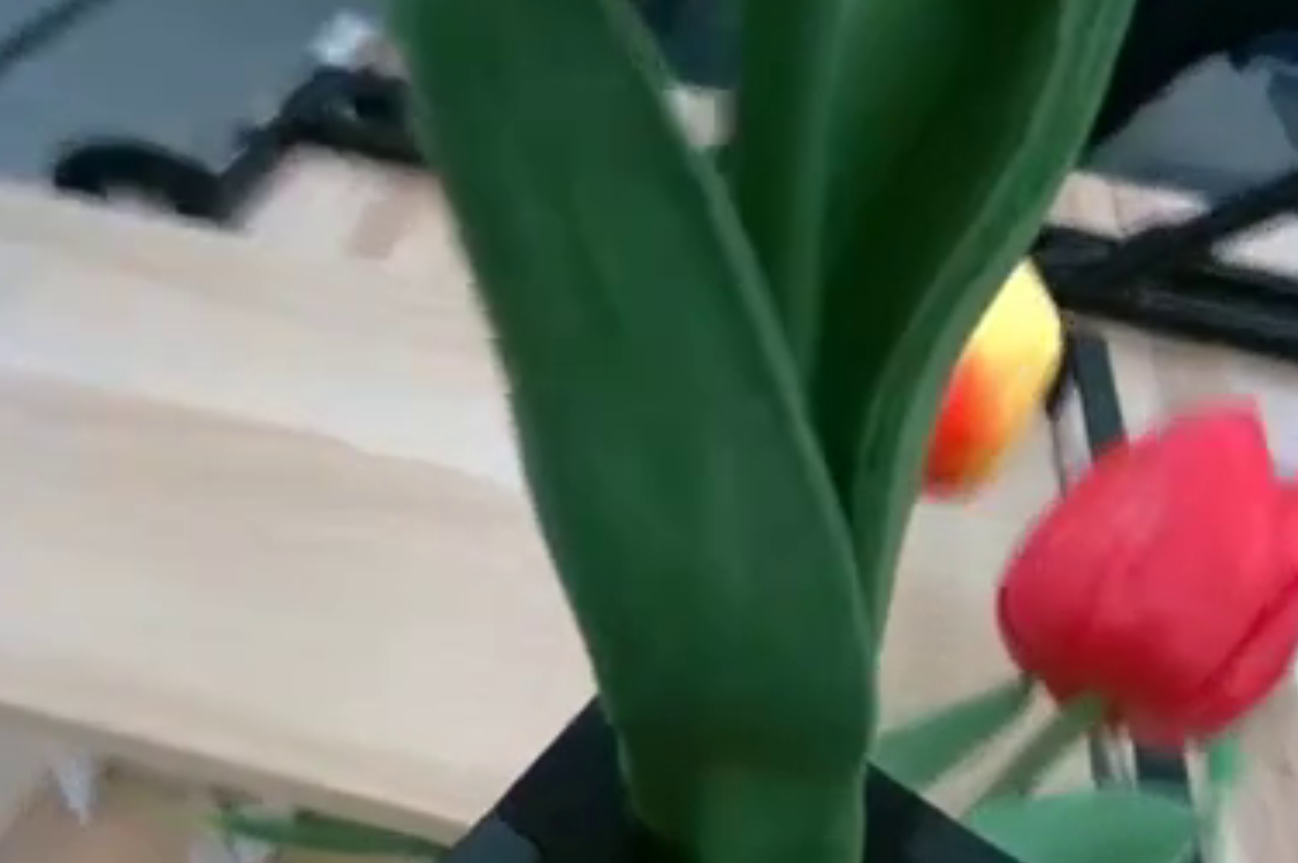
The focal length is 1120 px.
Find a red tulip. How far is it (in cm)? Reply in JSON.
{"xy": [1165, 592], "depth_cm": 13.5}
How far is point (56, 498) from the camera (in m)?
0.297
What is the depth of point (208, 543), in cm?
29.2
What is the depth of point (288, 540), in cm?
29.5
